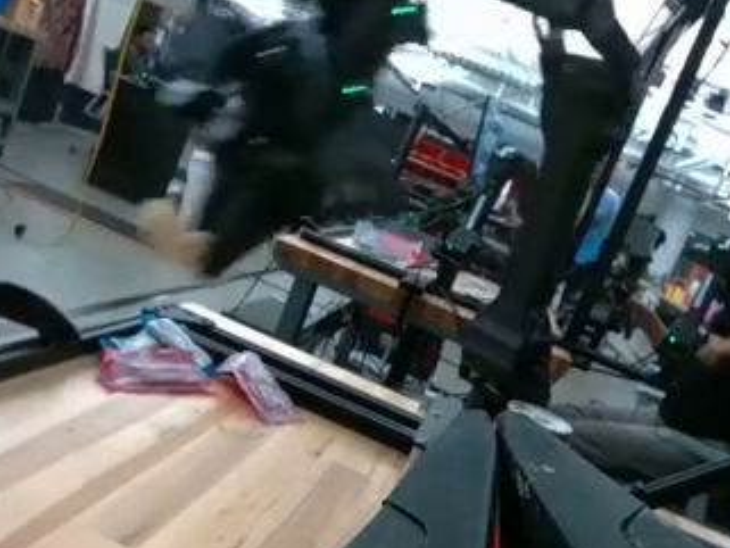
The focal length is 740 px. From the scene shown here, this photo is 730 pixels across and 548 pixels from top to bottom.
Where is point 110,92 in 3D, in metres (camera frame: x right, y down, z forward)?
(-1.750, -1.253, 5.372)

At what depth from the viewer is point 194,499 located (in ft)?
1.692

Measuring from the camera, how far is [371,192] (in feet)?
1.385

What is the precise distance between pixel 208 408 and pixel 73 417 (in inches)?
5.14

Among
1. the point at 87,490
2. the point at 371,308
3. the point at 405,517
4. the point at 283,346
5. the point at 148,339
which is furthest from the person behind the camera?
the point at 371,308

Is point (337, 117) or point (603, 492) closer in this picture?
point (603, 492)

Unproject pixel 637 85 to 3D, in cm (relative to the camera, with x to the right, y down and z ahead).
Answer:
(23.7, -16.3, 62.9)

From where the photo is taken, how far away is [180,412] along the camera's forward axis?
0.641 m

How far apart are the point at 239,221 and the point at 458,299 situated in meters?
1.513

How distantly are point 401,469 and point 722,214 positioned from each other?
4.276 meters

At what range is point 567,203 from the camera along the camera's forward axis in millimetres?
661

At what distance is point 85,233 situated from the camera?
191.06 inches

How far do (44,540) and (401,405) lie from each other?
48.8 centimetres

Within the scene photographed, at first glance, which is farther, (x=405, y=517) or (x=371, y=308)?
(x=371, y=308)

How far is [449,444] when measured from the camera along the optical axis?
0.090 metres

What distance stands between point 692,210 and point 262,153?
449.1cm

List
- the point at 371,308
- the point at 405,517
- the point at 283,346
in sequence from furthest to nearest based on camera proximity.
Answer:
the point at 371,308 → the point at 283,346 → the point at 405,517

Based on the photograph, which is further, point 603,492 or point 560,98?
point 560,98

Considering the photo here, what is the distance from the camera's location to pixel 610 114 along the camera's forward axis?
626mm

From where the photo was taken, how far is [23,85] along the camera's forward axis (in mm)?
5592

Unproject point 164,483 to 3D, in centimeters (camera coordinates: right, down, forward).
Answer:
(-14.0, 14.8, 52.3)

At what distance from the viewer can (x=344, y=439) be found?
28.09 inches

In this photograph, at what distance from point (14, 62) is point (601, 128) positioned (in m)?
5.776
